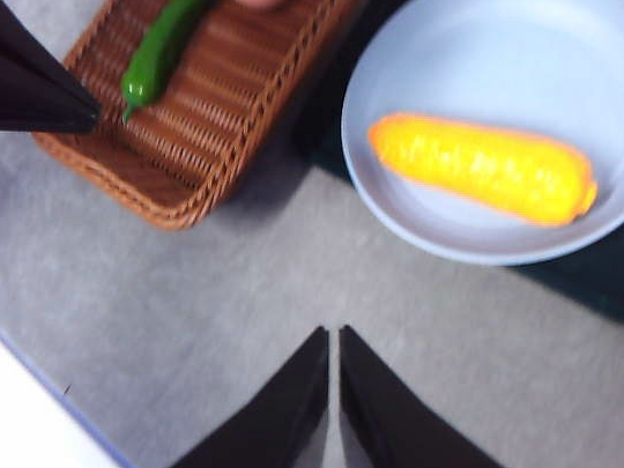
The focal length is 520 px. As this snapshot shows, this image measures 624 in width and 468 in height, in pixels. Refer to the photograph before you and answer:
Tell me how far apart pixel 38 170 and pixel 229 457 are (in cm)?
48.7

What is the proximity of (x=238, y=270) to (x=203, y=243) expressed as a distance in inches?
1.54

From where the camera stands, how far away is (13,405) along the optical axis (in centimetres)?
42.0

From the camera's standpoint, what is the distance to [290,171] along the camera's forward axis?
39.1 centimetres

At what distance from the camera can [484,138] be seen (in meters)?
0.295

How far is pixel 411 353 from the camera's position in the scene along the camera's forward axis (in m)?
0.324

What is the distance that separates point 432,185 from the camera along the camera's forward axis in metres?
0.319

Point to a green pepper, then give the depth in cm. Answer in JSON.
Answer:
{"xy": [161, 45], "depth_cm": 42.2}

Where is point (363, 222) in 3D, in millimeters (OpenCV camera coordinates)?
(36, -8, 359)

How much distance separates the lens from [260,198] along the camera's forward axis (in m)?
0.394

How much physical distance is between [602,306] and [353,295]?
0.147 metres

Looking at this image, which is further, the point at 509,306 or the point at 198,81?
the point at 198,81

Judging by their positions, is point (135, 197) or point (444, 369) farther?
point (135, 197)

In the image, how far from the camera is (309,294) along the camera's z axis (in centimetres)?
35.8

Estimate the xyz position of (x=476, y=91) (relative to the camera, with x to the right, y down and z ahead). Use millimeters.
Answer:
(113, -97, 350)

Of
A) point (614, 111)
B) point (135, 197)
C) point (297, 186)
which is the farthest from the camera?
point (297, 186)

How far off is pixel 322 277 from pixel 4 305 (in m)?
0.284

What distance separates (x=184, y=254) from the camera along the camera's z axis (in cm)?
40.3
